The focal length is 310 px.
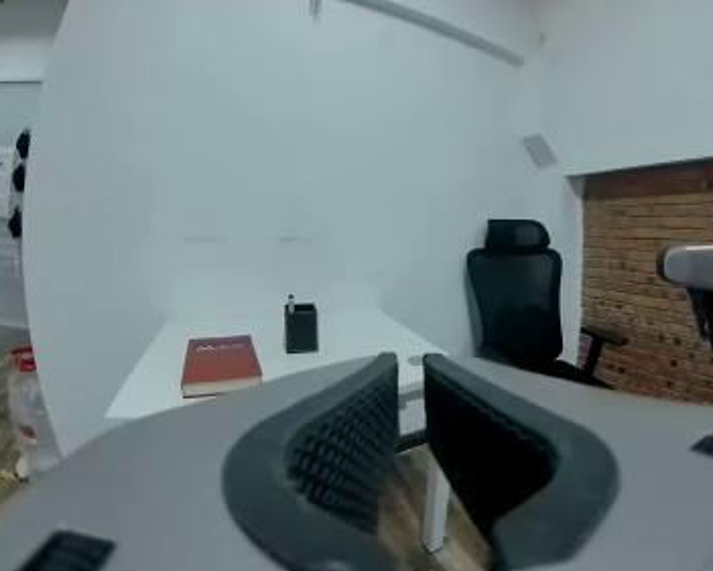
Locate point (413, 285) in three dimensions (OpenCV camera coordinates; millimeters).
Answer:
(242, 4, 1315)

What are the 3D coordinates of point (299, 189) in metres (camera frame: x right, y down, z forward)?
(-0.214, -0.339, 1.083)

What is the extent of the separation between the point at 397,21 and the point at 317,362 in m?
1.411

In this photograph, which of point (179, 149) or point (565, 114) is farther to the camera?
point (565, 114)

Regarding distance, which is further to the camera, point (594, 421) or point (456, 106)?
point (456, 106)

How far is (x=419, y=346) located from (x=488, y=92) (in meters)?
1.318

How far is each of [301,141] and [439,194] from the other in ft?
2.098

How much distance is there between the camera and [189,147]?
0.930 meters

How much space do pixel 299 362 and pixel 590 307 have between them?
1.597 metres

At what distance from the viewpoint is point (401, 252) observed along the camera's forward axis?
1.269 metres

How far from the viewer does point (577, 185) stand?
1.392 m

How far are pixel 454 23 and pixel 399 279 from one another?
1273 millimetres

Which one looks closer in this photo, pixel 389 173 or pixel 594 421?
pixel 594 421

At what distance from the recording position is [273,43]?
924 mm

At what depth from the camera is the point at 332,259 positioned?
46.34 inches

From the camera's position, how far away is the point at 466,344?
1.478 metres

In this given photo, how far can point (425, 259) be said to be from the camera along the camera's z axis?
1.315m

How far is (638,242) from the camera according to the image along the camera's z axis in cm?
114.8

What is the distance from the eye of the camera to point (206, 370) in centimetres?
65.7

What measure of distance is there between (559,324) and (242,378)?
4.432ft

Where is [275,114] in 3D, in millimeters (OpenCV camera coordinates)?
(-315, -598, 994)
